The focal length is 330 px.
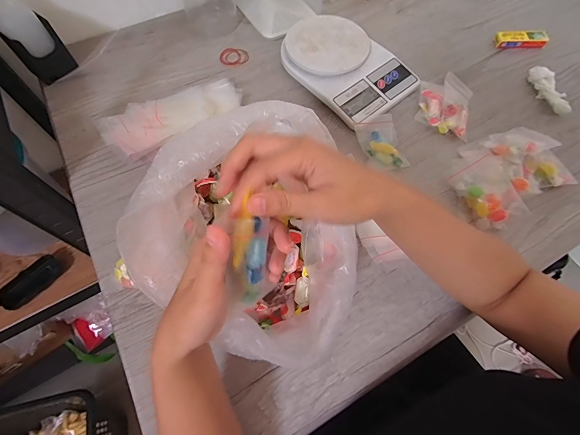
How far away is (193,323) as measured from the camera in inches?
8.17

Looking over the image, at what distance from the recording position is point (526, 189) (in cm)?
40.8

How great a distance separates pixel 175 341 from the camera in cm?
21.8

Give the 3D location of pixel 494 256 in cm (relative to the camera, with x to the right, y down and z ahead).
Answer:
(17.9, 3.4, 28.7)

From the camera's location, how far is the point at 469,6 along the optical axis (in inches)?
23.68

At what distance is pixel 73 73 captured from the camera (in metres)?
0.524

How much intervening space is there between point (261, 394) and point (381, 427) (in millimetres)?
228

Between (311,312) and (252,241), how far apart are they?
0.121 meters

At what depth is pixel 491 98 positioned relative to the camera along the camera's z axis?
1.674ft

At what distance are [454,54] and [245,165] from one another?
533 mm

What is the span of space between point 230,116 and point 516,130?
0.424 m

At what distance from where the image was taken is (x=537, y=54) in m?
0.545

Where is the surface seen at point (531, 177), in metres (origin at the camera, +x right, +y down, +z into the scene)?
(0.315, -0.053, 0.421)

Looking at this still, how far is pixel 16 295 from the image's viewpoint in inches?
24.83

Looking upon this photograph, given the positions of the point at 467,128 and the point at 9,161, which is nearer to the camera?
the point at 9,161

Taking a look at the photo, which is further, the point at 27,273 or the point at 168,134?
the point at 27,273

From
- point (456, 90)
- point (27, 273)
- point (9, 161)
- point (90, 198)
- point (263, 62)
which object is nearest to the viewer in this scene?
point (9, 161)

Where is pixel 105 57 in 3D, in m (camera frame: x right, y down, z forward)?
(-0.319, -0.277, 0.550)

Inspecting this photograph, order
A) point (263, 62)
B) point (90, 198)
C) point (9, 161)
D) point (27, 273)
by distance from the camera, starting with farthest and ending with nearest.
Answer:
point (27, 273)
point (263, 62)
point (90, 198)
point (9, 161)

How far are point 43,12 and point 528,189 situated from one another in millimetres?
758

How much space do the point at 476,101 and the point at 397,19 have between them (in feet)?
0.762

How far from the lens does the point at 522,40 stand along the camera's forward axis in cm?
54.4
